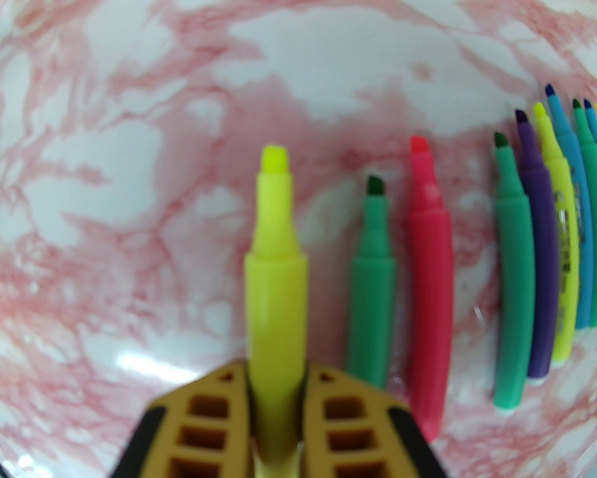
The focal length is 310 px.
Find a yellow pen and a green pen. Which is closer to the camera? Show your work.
Yellow pen: pixel (275, 262), depth: about 7.2 cm
Green pen: pixel (373, 280), depth: about 9.2 cm
Compare the depths: 7.2 < 9.2
Closer to the camera: yellow pen
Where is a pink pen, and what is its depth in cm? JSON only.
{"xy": [429, 290], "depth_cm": 9.2}
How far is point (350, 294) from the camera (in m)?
0.10
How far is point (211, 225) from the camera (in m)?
0.11
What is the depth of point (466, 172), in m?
0.10
